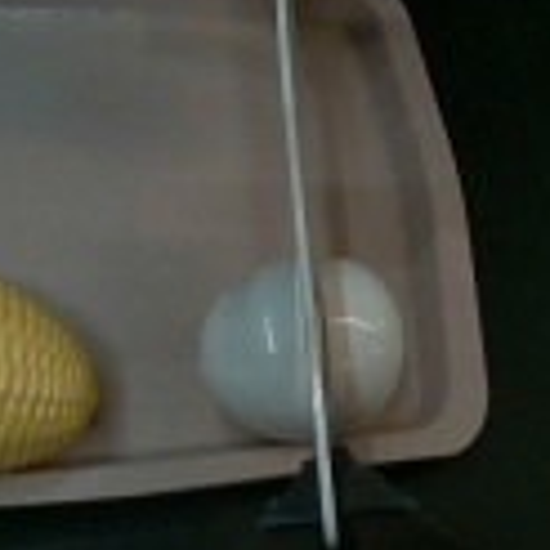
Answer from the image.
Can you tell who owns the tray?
No, I can't tell from the view who owns it.
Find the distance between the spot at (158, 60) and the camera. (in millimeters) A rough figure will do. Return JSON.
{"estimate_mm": 229}
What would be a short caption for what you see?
Bumpy yellow and glossy white objects on a tray
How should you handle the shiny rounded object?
Grip it gently and evenly from both sides, since its smooth, curved surface could slip or roll.
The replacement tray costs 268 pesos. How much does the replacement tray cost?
The replacement tray costs 268 pesos.
